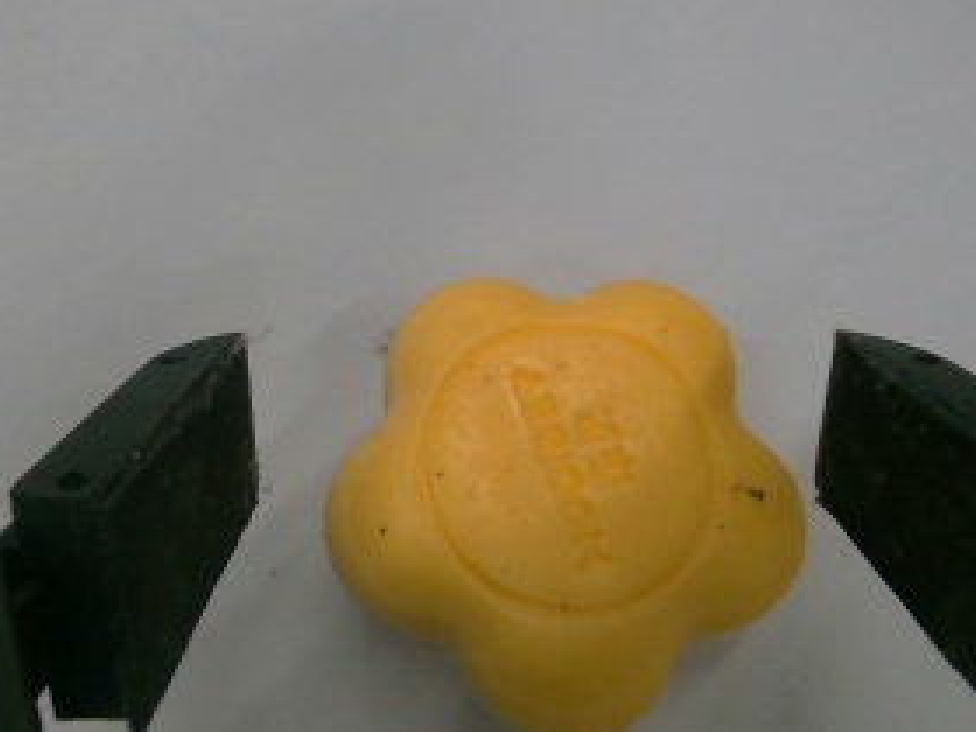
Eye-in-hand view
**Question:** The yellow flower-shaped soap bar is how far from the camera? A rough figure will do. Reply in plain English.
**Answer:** Maybe 10 centimeters.

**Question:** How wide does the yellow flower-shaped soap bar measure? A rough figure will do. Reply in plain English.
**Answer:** Around 6 centimeters, I'd say.

